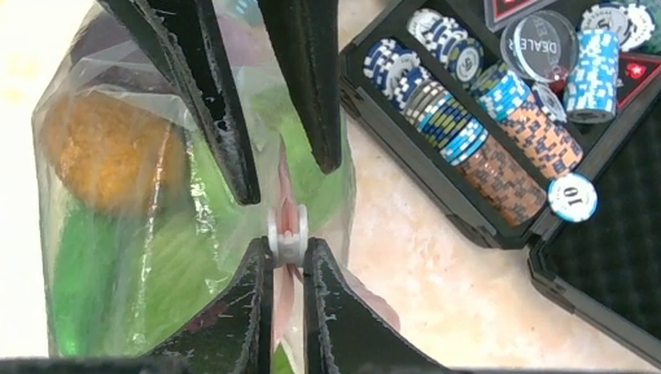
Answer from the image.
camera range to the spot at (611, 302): 43.3 centimeters
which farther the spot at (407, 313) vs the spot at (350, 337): the spot at (407, 313)
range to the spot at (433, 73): 43.2 centimeters
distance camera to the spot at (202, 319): 9.1 centimeters
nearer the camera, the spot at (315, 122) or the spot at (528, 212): the spot at (315, 122)
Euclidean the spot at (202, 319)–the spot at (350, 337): 2.5 centimeters
